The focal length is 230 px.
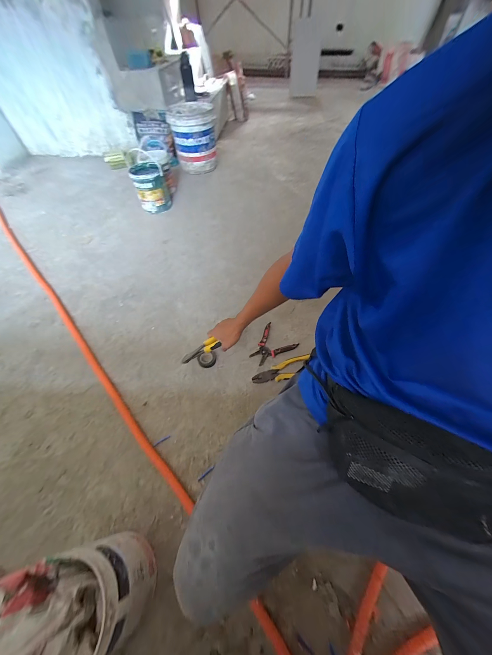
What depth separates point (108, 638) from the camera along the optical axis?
0.348 m

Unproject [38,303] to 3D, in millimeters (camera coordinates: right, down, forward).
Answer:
(-839, -96, 940)

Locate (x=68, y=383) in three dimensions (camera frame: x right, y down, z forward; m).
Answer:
(-0.583, 0.185, 0.765)

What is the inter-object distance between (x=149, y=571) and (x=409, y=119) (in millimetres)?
783

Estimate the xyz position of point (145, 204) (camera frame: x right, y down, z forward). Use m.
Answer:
(-0.547, -0.669, 1.269)

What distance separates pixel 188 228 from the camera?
1.251 metres

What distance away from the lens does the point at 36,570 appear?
0.368 meters

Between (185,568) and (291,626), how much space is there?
1.024 ft

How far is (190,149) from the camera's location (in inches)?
58.22

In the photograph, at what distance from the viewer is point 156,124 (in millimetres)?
1465

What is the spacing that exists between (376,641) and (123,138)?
2.459 meters

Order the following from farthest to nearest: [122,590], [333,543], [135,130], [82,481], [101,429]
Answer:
[135,130] > [101,429] > [82,481] > [122,590] > [333,543]

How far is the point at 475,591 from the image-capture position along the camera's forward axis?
260 millimetres

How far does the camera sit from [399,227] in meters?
0.189

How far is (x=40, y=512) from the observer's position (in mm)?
575

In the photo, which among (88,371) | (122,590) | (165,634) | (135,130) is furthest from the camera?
(135,130)

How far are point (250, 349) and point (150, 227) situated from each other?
91.0cm

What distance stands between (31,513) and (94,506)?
0.502 ft

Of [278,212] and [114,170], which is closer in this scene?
[278,212]

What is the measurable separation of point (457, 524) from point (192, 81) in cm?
263.3

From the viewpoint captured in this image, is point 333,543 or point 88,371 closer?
point 333,543

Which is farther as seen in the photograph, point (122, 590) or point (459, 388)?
point (122, 590)

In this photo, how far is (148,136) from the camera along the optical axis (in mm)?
1499
